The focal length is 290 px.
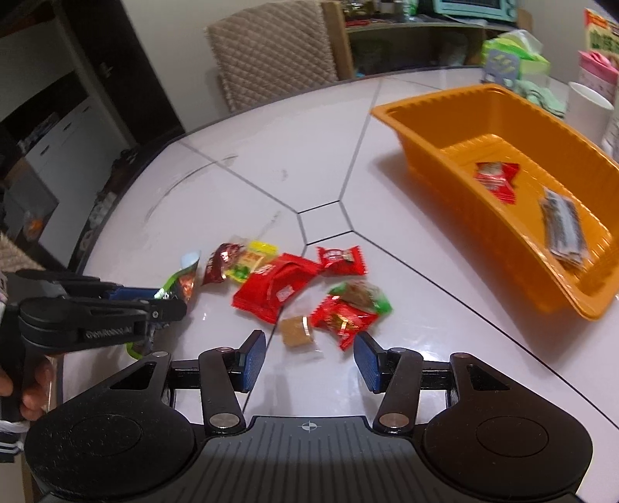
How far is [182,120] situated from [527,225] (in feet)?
4.789

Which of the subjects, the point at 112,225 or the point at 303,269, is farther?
the point at 112,225

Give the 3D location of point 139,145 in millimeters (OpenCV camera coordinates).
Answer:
(-1820, -1302, 2519)

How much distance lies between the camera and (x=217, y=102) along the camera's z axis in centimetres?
118.2

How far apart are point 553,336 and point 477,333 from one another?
0.071 m

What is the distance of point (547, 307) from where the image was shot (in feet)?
0.550

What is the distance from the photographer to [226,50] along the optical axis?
808mm

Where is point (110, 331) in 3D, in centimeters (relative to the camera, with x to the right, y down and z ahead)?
(-11.8, 3.8, 13.8)

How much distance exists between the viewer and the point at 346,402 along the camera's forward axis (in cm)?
18.2

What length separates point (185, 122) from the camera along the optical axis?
3.994ft

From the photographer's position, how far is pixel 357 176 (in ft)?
1.016

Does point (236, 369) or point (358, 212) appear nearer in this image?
point (236, 369)

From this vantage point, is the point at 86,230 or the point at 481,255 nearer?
the point at 481,255

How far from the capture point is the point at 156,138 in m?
2.481

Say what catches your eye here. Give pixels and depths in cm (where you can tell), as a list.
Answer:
- red candy (496,179): 21.9 cm
- quilted chair (270,50): 84.2 cm
- grey bar (563,224)
- orange tray (444,163): 19.5 cm
- caramel cube (295,329): 20.5 cm

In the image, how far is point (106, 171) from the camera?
2.142m

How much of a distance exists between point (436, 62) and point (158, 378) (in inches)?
59.85

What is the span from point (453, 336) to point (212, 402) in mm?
182
